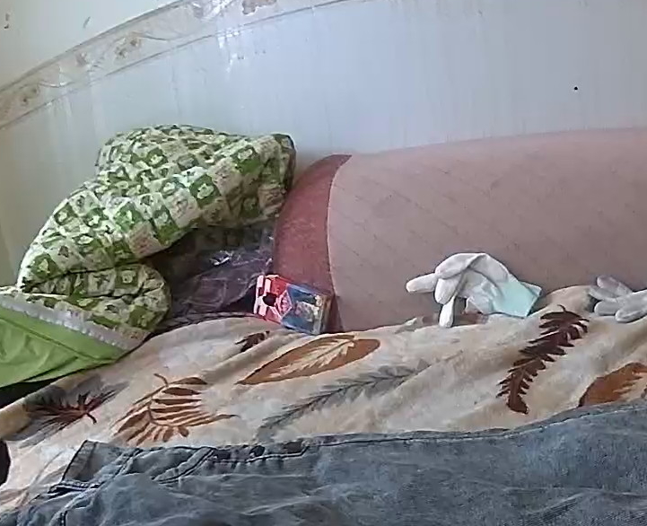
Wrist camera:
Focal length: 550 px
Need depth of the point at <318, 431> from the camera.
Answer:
0.483 m
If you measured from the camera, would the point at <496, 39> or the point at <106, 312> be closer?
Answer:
The point at <106, 312>
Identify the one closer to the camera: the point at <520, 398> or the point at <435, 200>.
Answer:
The point at <520, 398>
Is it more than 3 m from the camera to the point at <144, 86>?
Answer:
Nope
